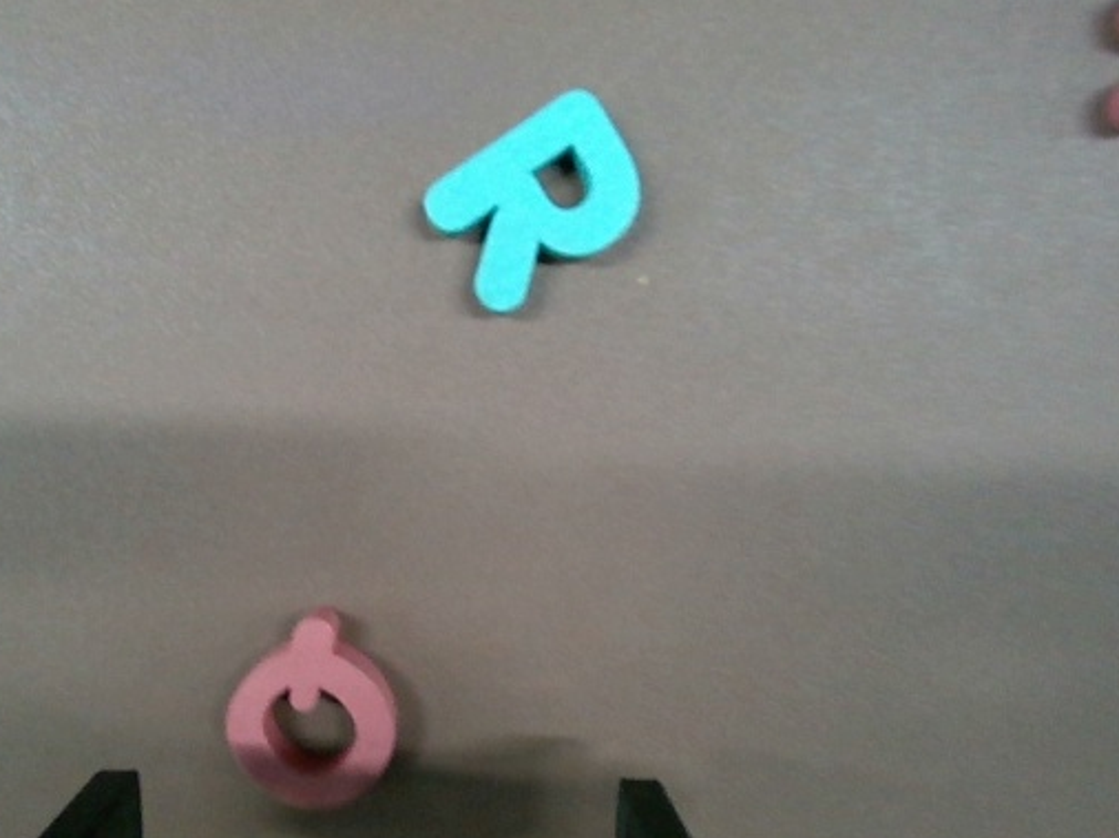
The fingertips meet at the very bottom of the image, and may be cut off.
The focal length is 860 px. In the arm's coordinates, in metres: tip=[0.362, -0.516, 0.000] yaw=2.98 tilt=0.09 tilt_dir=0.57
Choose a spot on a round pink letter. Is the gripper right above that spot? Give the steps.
Round pink letter: at (310, 719)
Where the gripper would land: (386, 799)
Gap right in the picture ≈ -0.015 m
Gap up in the picture ≈ 0.017 m
Picture right, in the arm's axes = (cos(yaw), sin(yaw)) = (cos(2.98), sin(2.98)) = (-0.987, 0.161)
Picture up, in the arm's axes = (-sin(yaw), cos(yaw)) = (-0.161, -0.987)
Move = gap right · picture right + gap up · picture up = -0.015 · (-0.987, 0.161) + 0.017 · (-0.161, -0.987) = (0.012, -0.019) m
Target = tip + move = (0.362, -0.516) + (0.012, -0.019) = (0.374, -0.535) m
Length of the move = √(0.012² + (-0.019)²) = 0.022 m
Lined up (within 0.02 m)? 0.022 ≥ 0.02, so no
